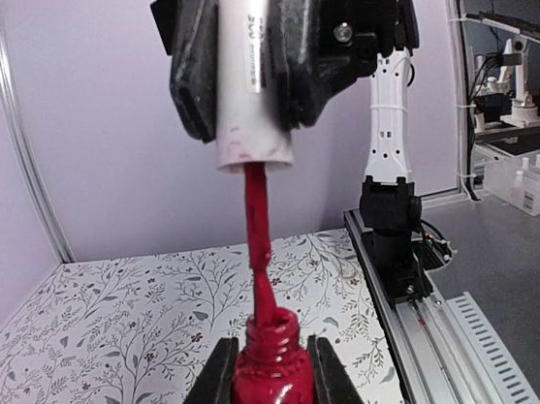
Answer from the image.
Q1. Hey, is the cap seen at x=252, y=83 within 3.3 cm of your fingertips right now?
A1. No.

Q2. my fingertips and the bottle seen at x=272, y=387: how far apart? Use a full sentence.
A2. Right now, the bottle seen at x=272, y=387 is 3.2 cm from the gripper tips.

